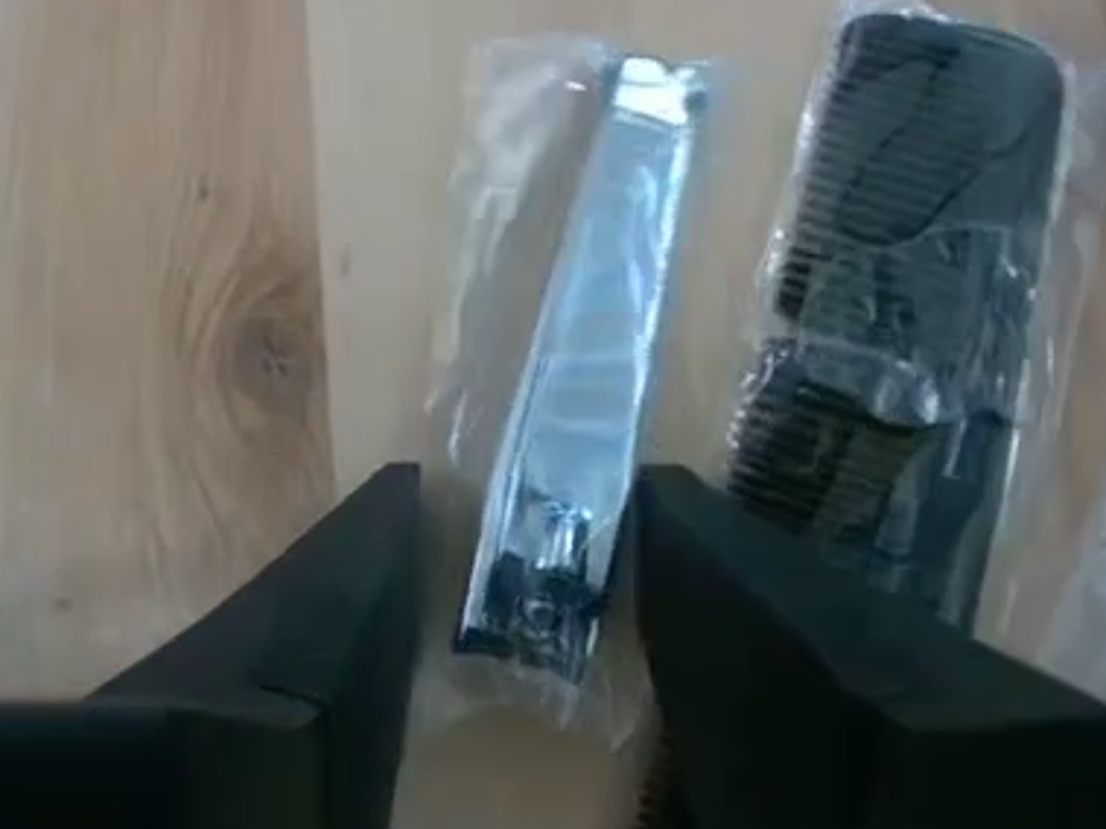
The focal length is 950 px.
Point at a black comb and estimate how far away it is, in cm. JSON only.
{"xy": [876, 415], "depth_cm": 11.1}
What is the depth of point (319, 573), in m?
0.076
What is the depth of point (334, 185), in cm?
12.2
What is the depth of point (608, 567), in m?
0.107
